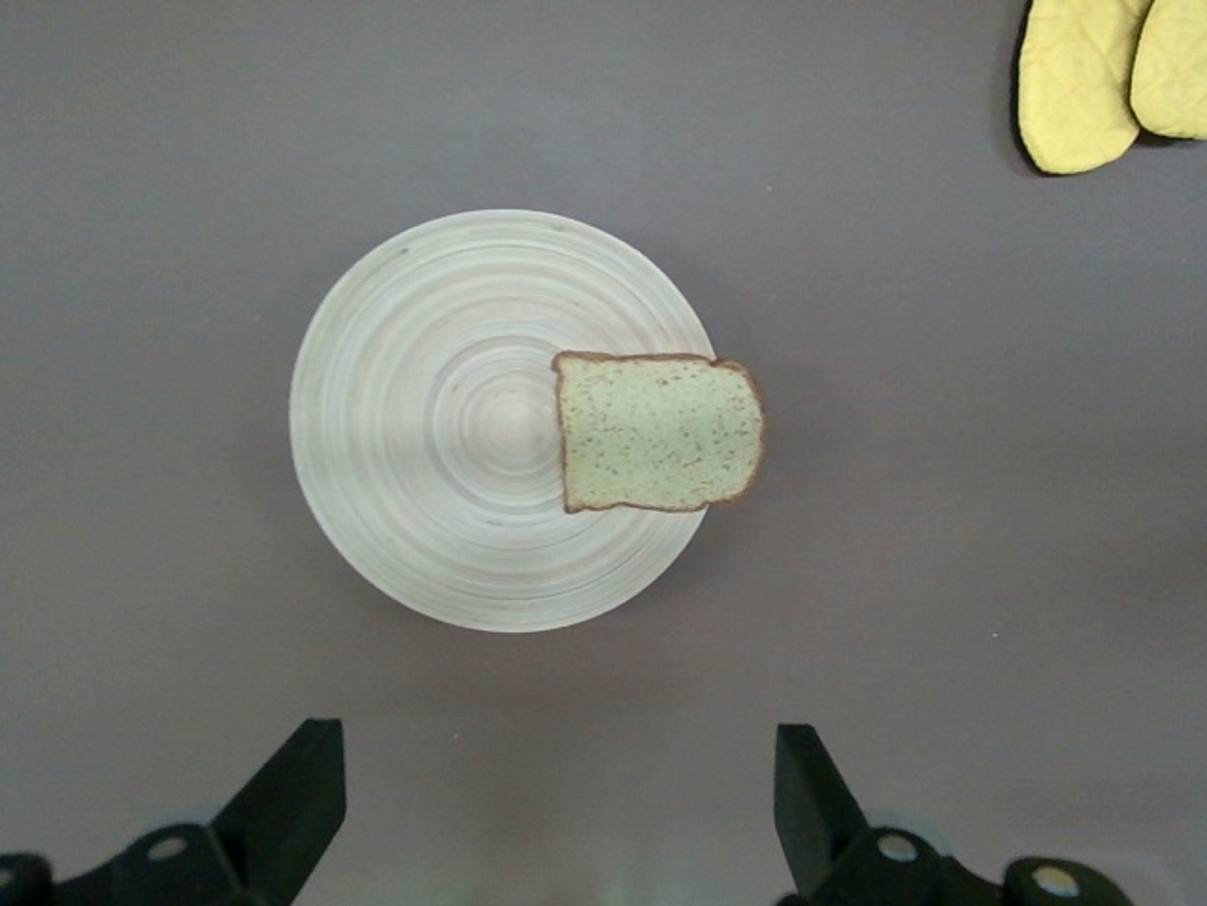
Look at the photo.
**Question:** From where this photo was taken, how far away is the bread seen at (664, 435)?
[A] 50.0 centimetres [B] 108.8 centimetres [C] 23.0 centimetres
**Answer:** [A]

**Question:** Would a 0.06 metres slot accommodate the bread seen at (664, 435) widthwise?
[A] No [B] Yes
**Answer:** [A]

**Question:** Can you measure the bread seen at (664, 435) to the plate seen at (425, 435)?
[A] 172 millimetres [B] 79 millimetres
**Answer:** [A]

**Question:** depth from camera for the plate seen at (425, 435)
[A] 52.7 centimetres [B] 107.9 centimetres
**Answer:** [A]

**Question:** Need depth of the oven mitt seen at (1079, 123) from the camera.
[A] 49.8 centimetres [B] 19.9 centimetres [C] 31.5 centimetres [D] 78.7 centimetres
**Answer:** [A]

